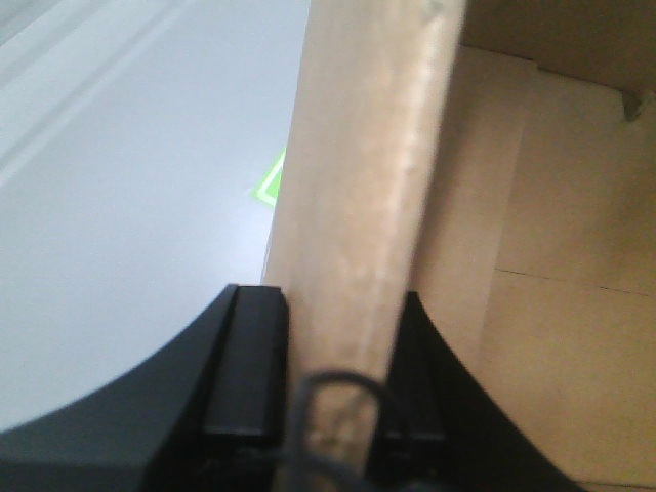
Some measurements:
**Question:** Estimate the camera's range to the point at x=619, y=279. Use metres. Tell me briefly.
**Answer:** About 0.353 m from the camera.

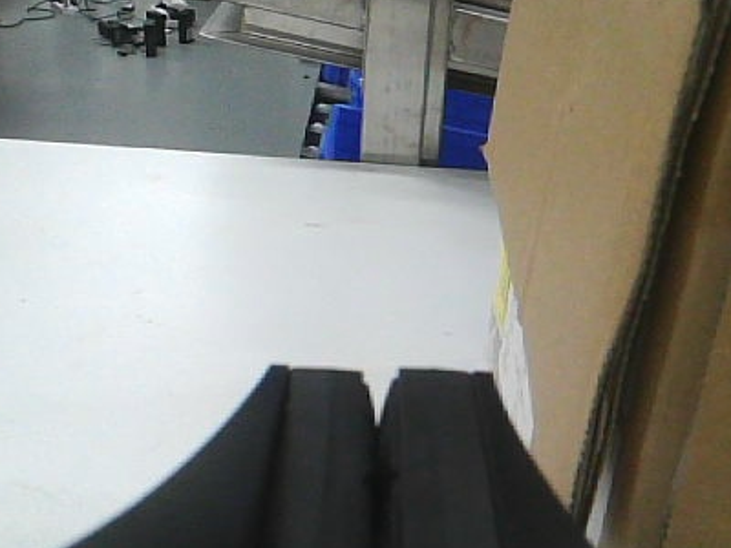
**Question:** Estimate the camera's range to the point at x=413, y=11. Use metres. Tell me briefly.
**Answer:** About 0.694 m from the camera.

